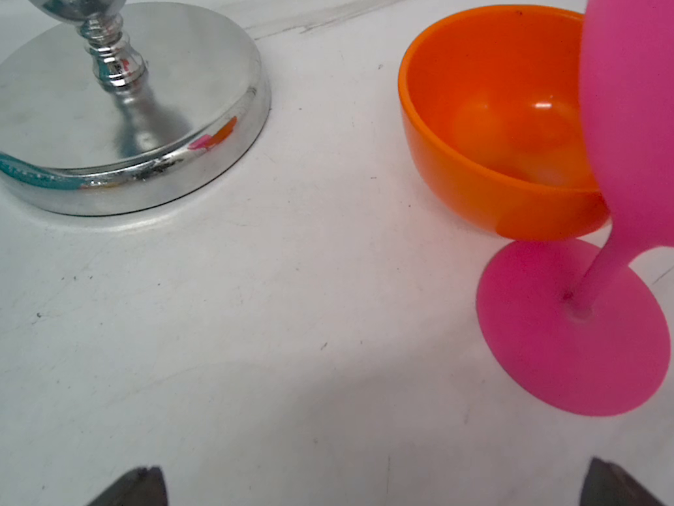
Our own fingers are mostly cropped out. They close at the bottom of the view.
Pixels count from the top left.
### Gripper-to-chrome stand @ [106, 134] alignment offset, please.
left by 127 mm, then up by 37 mm

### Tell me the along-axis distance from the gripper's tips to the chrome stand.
144 mm

